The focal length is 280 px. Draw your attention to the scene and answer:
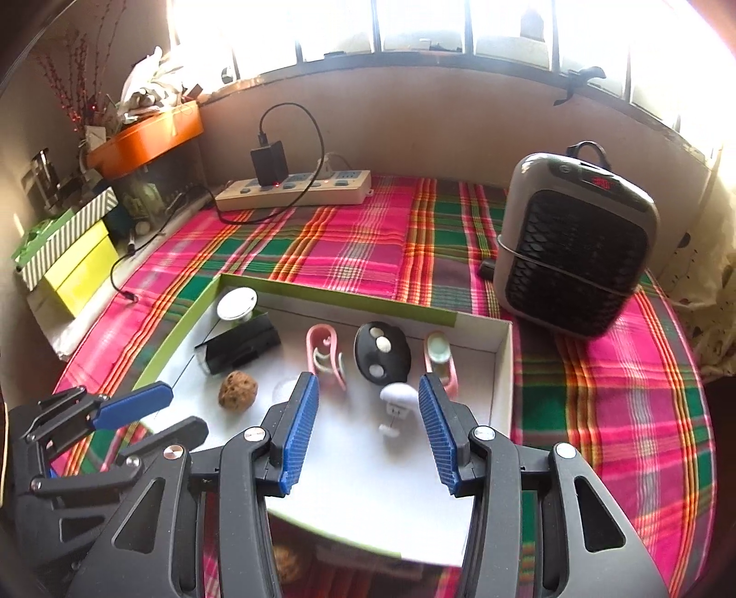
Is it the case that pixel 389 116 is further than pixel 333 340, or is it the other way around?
pixel 389 116

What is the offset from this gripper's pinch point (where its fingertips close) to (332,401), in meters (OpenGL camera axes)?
(-0.023, -0.024, -0.049)

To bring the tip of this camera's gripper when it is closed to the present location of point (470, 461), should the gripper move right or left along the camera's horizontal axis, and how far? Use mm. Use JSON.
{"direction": "right", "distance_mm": 29}

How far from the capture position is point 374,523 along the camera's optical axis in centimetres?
12.3

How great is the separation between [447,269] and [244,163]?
46.2 cm

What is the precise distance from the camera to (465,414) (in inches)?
3.39

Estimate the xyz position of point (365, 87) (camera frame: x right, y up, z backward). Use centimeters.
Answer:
(0.0, 34.5, -34.5)

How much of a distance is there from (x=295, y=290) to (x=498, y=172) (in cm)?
38.1

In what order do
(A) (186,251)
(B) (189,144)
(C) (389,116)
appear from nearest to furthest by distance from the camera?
(A) (186,251) < (C) (389,116) < (B) (189,144)

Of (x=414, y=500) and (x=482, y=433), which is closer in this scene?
(x=482, y=433)

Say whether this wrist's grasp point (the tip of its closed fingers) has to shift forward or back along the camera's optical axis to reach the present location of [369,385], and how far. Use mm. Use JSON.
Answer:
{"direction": "forward", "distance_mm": 55}

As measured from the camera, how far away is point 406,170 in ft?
1.416

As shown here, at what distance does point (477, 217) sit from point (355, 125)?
25.1cm

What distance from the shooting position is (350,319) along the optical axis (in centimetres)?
21.4

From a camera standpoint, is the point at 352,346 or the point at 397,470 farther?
the point at 352,346

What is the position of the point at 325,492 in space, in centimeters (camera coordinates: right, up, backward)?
(-2.3, -10.6, -13.7)

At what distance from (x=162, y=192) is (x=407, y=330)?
0.527 m

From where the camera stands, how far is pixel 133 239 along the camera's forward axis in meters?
0.404

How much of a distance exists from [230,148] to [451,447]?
0.602m

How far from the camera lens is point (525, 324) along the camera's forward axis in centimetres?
20.7

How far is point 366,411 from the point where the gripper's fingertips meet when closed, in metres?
0.052

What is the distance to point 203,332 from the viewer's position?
219mm

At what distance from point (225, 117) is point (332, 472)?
23.41 inches

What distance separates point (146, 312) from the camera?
0.847 feet

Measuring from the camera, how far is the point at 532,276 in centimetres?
17.4

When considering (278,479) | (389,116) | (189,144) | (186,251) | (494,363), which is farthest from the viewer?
(189,144)

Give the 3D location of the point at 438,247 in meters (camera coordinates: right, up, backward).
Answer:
(0.075, 0.064, -0.283)
